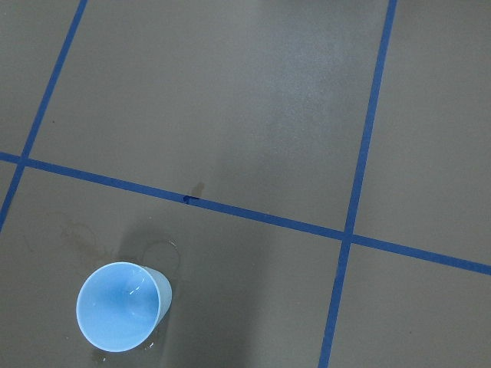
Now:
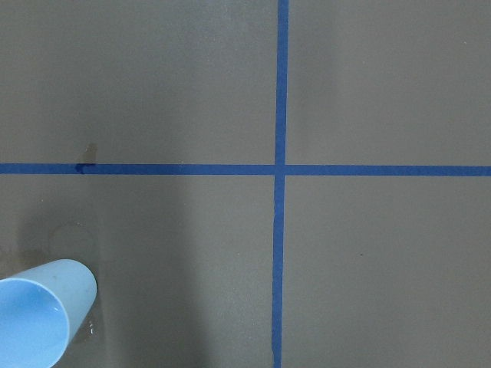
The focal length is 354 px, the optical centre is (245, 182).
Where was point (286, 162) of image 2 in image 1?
[354, 232]
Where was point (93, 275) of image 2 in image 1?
[171, 290]
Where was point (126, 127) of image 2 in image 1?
[230, 176]
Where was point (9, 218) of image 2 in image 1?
[120, 226]
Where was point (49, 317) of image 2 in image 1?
[125, 317]
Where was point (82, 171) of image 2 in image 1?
[187, 202]
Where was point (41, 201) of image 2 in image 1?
[149, 218]
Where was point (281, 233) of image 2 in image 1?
[339, 293]
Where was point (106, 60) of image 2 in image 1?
[229, 125]
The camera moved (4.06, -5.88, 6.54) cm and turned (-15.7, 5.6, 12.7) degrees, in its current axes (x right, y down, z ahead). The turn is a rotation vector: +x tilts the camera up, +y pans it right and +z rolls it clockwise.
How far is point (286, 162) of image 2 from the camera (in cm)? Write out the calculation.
Same point in image 1: (354, 232)
Lens distortion: small
Corrected for the turn = (354, 232) rotated by (15.7, -5.6, -12.7) degrees = (315, 114)
Parallax in y = 114 - 162 = -48 px
Pixels from centre = 114 - 182 = -68 px
Depth = (focal length · move down - pixels from centre · move ahead) / parallax = (354 · (-5.88) - (-68) · 6.54) / (-48) = (-2081.52 - (-444.72)) / (-48) = -1636.8 / (-48) = 34.1 cm
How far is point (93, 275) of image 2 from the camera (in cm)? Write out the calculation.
Same point in image 1: (171, 290)
Lens distortion: small
Corrected for the turn = (171, 290) rotated by (15.7, -5.6, -12.7) degrees = (153, 209)
Parallax in y = 209 - 275 = -66 px
Pixels from centre = 209 - 182 = 27 px
Depth = (focal length · move down - pixels from centre · move ahead) / parallax = (354 · (-5.88) - 27 · 6.54) / (-66) = (-2081.52 - 176.58) / (-66) = -2258.1 / (-66) = 34.2 cm
